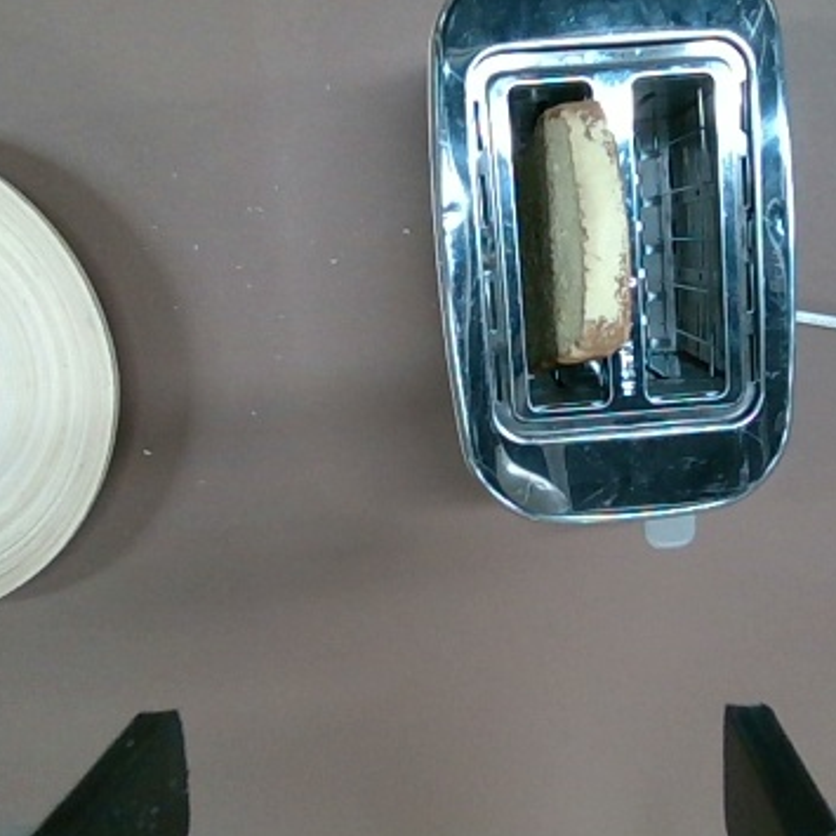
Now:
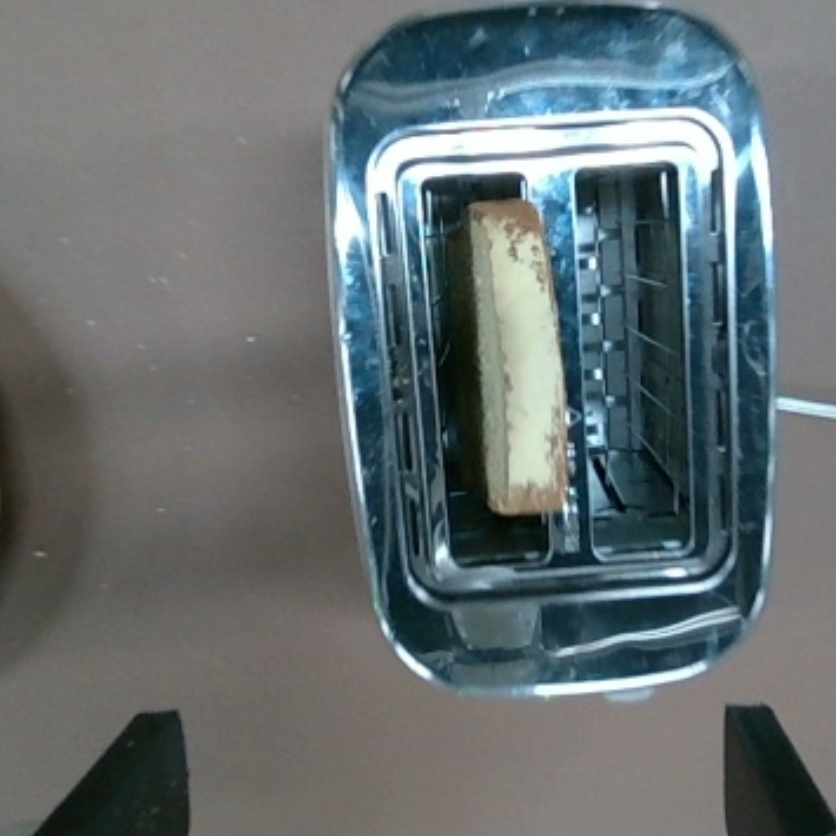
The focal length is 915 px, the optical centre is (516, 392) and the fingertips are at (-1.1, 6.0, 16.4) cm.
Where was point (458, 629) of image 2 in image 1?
[535, 461]
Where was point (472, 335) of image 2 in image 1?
[542, 226]
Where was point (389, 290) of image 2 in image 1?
[480, 180]
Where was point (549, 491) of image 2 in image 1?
[616, 325]
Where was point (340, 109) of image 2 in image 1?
[439, 34]
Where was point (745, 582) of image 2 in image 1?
[770, 421]
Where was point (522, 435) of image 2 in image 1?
[596, 276]
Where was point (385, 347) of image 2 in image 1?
[477, 225]
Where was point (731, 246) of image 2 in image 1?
[757, 143]
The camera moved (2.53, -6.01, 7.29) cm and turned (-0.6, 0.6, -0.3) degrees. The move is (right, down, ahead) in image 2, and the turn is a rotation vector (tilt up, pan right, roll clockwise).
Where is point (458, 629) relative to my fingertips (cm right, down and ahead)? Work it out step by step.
In image 1: (535, 461)
Lens distortion: small
Without the rotation = (535, 461) rotated by (0.6, -0.6, 0.3) degrees = (525, 451)
Parallax in y = 451 − 629 = -178 px
Pixels from centre = 451 − 392 = 59 px
Depth = (focal length × move down − pixels from centre × move ahead) / parallax = (915 × (-6.01) − 59 × 7.29) / (-178) = (-5499.15 − 430.11) / (-178) = -5929.26 / (-178) = 33.3 cm
Right of the camera = (x − centre x) × depth / focal length = (458 − 516) × 33.3 / 915 = -2.1 cm
Down from the camera = (y − centre y) × depth / focal length = (629 − 392) × 33.3 / 915 = 8.6 cm
Offset = (right, down, depth) − fingertips = (-2.1, 8.6, 33.3) − (-1.1, 6.0, 16.4) = (-1.0, 2.6, 16.9) cm
Between the fingers? no
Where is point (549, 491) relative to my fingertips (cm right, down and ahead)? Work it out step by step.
In image 1: (616, 325)
Lens distortion: small
Without the rotation = (616, 325) rotated by (0.6, -0.6, 0.3) degrees = (607, 316)
Parallax in y = 316 − 491 = -175 px
Pixels from centre = 316 − 392 = -76 px
Depth = (focal length × move down − pixels from centre × move ahead) / parallax = (915 × (-6.01) − (-76) × 7.29) / (-175) = (-5499.15 − (-554.04)) / (-175) = -4945.11 / (-175) = 28.3 cm
Right of the camera = (x − centre x) × depth / focal length = (549 − 516) × 28.3 / 915 = 1.0 cm
Down from the camera = (y − centre y) × depth / focal length = (491 − 392) × 28.3 / 915 = 3.1 cm
Offset = (right, down, depth) − fingertips = (1.0, 3.1, 28.3) − (-1.1, 6.0, 16.4) = (2.1, -2.9, 11.9) cm
Between the fingers? no
